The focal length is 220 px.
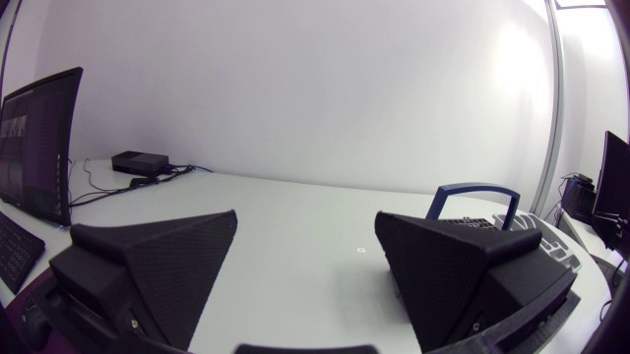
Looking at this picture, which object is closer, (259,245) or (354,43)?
(259,245)

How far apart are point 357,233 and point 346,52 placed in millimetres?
573

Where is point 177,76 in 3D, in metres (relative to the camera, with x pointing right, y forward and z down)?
(-0.488, 0.708, -0.321)

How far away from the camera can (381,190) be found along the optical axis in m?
0.830

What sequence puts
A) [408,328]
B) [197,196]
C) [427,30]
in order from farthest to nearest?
[427,30], [197,196], [408,328]

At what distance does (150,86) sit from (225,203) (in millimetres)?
604

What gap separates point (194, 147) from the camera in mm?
785

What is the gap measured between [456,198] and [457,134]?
0.271 metres

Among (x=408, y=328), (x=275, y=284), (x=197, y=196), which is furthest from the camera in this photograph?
(x=197, y=196)

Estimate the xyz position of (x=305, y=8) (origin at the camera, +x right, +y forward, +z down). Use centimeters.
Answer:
(0.0, 64.2, -52.6)

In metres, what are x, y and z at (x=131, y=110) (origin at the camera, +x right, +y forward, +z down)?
(-0.760, 0.738, -0.217)

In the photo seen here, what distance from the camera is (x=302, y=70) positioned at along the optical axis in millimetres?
708

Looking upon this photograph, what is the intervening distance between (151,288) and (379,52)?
819 mm

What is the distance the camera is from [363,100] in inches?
28.91

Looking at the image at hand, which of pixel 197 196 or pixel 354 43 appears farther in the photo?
pixel 354 43

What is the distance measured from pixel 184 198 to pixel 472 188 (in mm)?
675

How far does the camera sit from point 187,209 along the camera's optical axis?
513 mm

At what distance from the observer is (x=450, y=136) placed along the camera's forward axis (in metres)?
0.763

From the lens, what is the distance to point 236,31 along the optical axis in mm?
667

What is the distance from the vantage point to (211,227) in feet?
0.263

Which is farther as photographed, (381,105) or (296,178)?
(296,178)

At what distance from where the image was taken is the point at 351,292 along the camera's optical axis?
12.79 inches

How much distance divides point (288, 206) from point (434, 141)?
1.992 feet
